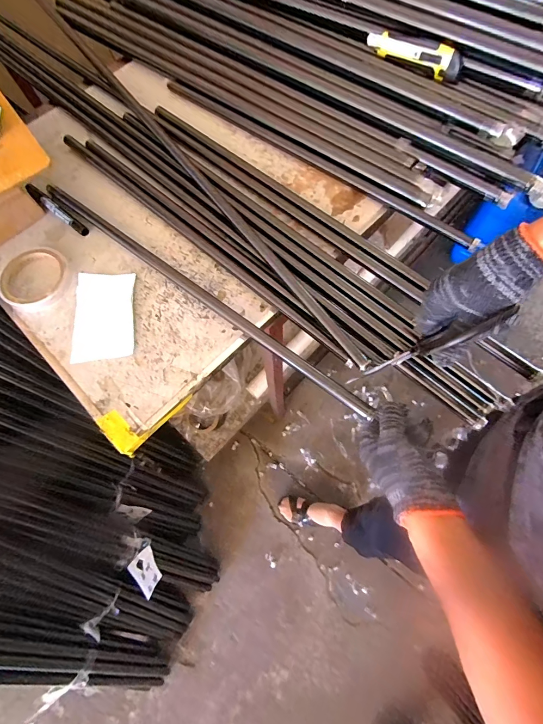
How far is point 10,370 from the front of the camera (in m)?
0.72

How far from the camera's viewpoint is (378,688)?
3.165 feet

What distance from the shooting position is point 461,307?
319 mm

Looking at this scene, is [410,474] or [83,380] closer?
[410,474]

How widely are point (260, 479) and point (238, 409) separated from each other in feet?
1.04

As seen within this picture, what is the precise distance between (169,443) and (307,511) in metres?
0.49

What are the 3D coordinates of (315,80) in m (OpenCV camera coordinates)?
(0.073, -0.468, 0.561)

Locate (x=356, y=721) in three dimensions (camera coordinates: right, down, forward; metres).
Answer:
(0.240, 1.010, 0.950)

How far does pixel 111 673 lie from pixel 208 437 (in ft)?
1.84

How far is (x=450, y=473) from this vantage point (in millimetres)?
400

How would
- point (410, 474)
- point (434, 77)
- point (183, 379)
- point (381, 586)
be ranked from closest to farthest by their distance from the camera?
point (410, 474) < point (183, 379) < point (434, 77) < point (381, 586)

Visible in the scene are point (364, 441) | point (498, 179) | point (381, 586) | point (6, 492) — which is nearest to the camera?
point (364, 441)

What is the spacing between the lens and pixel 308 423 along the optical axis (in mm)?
1213

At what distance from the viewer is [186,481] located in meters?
1.08

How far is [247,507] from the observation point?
44.13 inches

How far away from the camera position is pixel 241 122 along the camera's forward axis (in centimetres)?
56.7

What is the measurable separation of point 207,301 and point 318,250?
17.4 centimetres

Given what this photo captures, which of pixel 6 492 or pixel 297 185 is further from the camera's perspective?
pixel 6 492

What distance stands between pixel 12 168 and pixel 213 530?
105.4 cm

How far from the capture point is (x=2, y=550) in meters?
0.58

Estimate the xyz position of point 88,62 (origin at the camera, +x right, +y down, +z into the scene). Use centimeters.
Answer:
(-33.4, -54.7, 61.6)

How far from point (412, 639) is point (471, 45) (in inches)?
54.22

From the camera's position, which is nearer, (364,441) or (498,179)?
(364,441)
